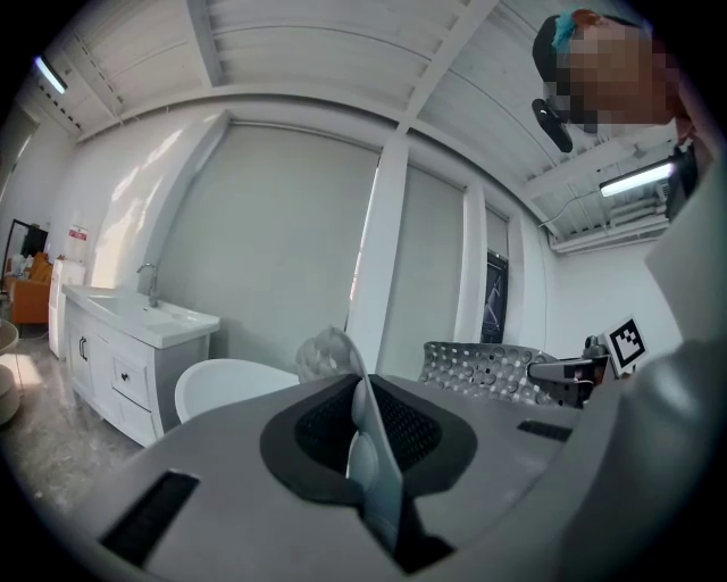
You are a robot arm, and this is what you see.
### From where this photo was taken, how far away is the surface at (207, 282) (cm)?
Looks like 96.3 centimeters.

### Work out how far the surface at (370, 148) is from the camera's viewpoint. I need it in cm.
132.5 centimeters from the camera.

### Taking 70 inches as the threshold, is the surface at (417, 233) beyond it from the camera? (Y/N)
N

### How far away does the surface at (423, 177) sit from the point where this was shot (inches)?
Close to 58.2 inches.

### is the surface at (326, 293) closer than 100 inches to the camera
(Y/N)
Y

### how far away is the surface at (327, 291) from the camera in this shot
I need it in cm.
The depth is 118.3 centimeters.

